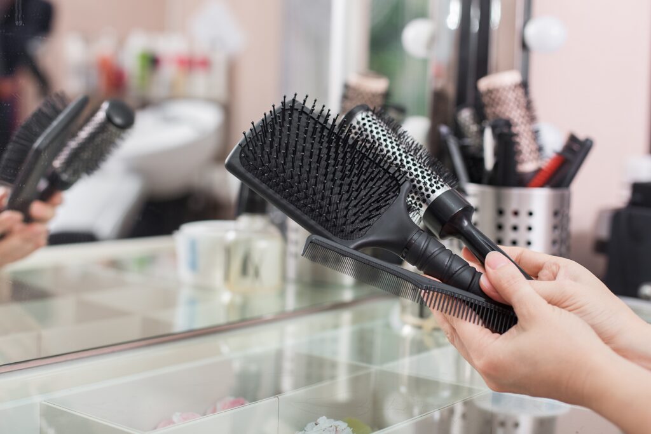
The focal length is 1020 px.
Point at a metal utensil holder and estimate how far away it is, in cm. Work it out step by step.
Pixel: (522, 216)
Opposite edges: (468, 200), (568, 230)
Size in pixels = sqrt((568 - 468)^2 + (230 - 200)^2) = 104 px
Real size ≈ 10.0 cm
Distance = focal length * real size / size in pixels = 1020 * 10.0 / 104 = 98.1 cm
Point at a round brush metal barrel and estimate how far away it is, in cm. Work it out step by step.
Pixel: (426, 183)
Opposite edges: (360, 106), (527, 278)
Size in pixels = sqrt((527 - 360)^2 + (278 - 106)^2) = 240 px
Real size ≈ 17.9 cm
Distance = focal length * real size / size in pixels = 1020 * 17.9 / 240 = 76.1 cm
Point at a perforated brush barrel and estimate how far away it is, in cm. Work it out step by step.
Pixel: (404, 157)
Opposite edges: (359, 107), (437, 196)
Size in pixels = sqrt((437 - 359)^2 + (196 - 107)^2) = 118 px
Real size ≈ 9.0 cm
Distance = focal length * real size / size in pixels = 1020 * 9.0 / 118 = 77.8 cm
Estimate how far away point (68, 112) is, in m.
0.865
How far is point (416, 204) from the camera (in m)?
0.763
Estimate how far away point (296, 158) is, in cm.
71.6
